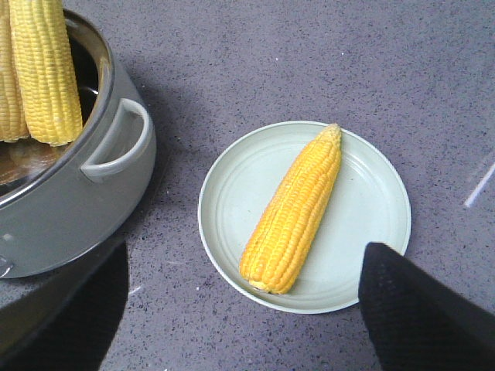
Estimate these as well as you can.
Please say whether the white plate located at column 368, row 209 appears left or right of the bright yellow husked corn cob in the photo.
Right.
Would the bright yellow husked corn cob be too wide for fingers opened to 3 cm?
Yes.
